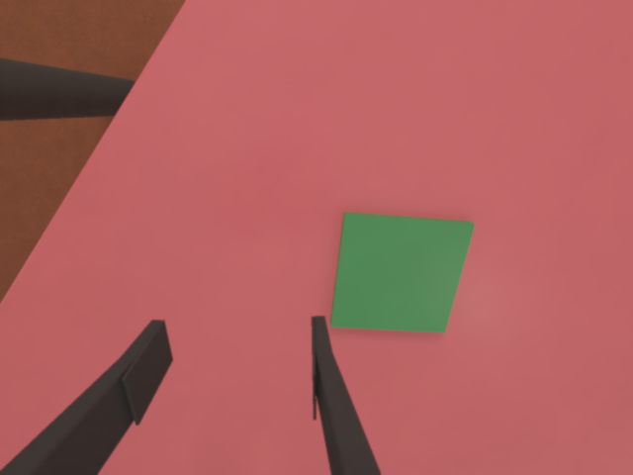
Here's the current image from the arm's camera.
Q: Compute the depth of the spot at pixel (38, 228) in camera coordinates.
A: 1005 millimetres.
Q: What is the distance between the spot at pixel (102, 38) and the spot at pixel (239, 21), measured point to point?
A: 915 millimetres.
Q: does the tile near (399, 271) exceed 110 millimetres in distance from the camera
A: Yes.
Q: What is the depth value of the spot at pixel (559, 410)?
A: 285 millimetres.
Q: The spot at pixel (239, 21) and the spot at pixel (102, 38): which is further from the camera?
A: The spot at pixel (102, 38).
